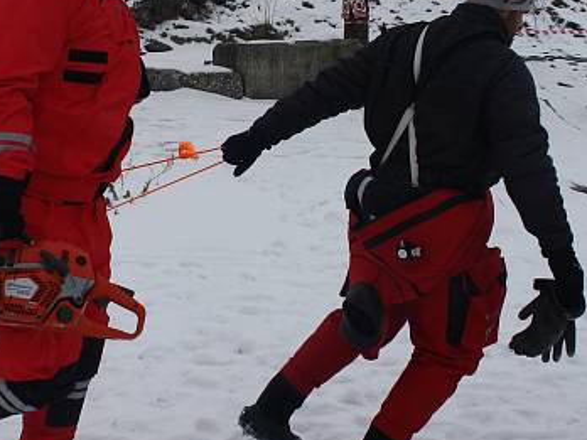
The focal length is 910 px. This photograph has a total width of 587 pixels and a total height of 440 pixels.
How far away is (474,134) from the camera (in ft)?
10.1

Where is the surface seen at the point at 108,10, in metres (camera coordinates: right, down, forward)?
(-0.57, -0.65, 2.75)

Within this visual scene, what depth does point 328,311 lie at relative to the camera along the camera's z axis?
5522 mm

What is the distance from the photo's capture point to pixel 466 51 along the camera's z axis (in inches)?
120

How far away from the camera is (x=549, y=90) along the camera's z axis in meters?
13.4

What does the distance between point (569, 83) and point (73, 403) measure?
1276 cm

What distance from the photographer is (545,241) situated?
117 inches

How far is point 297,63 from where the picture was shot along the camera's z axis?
1144cm

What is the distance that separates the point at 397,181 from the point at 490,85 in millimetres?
444

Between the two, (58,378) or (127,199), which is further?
(127,199)

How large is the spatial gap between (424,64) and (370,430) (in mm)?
1316

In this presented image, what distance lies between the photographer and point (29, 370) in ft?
8.99

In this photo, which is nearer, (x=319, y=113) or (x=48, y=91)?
(x=48, y=91)

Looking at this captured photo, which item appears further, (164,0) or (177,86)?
(164,0)

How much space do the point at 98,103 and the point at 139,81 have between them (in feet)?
0.86

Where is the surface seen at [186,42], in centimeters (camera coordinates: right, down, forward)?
(-179, -295, 1494)

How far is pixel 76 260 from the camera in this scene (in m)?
2.70

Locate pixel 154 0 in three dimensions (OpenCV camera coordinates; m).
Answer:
(-2.45, -3.86, 15.69)

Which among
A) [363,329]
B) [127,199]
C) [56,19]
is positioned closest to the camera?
[56,19]

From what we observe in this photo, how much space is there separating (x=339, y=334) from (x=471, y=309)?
1.65 ft

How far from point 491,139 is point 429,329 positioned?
2.28 ft

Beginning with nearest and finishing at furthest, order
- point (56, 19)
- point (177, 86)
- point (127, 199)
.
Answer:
point (56, 19)
point (127, 199)
point (177, 86)

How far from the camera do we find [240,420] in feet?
11.9
